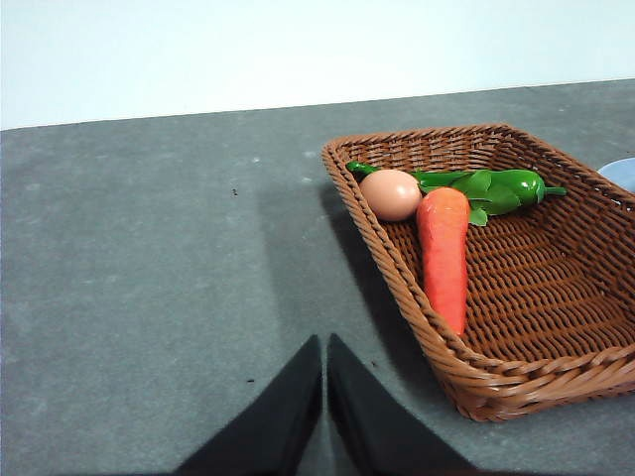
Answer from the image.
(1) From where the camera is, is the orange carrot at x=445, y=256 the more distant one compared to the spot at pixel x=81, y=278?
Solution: Nope
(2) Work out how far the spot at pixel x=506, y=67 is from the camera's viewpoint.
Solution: 783 mm
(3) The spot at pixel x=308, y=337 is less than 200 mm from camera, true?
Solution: Nope
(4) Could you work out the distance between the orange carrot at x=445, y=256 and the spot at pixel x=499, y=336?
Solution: 59 mm
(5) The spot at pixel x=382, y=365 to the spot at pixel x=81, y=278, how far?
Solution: 241 mm
